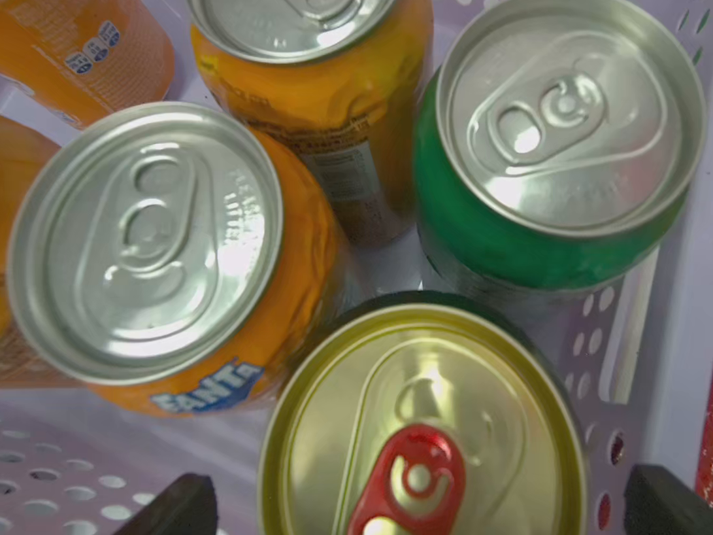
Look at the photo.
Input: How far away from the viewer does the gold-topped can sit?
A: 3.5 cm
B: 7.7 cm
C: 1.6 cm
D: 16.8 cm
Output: B
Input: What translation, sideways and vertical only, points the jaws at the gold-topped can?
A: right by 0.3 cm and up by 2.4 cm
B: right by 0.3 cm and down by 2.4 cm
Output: A
